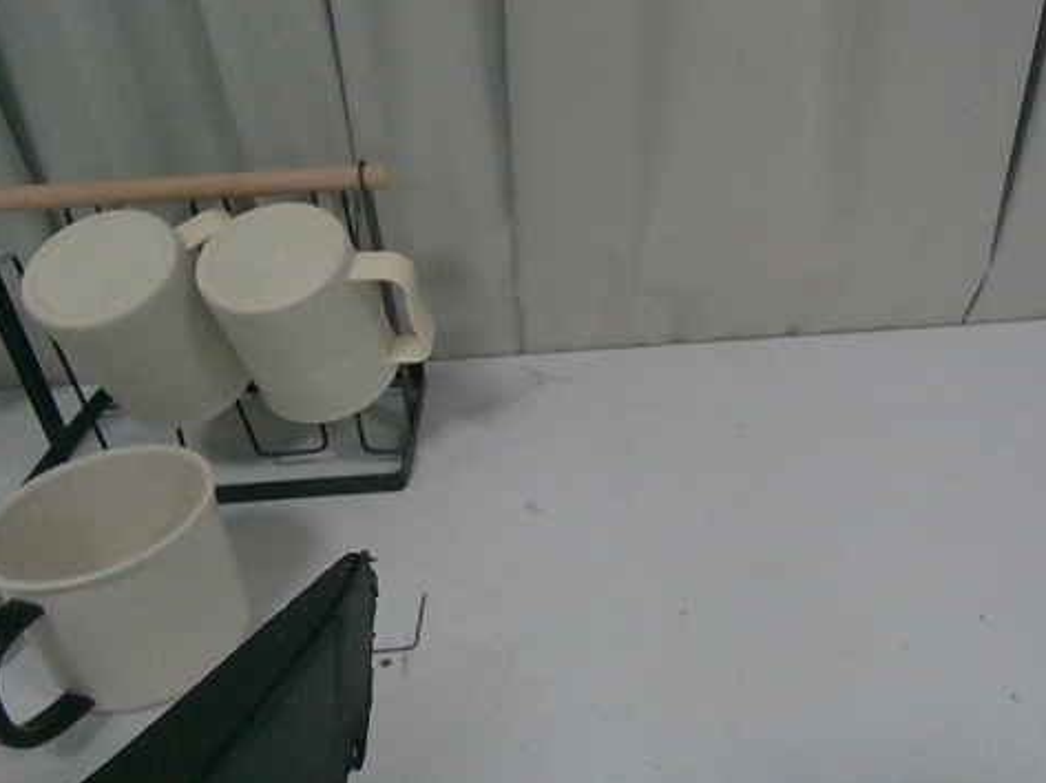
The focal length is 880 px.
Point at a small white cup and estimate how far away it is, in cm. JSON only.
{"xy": [288, 288], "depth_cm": 42.7}
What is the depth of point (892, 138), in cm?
57.4
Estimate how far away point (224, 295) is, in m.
0.422
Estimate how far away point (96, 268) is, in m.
0.427
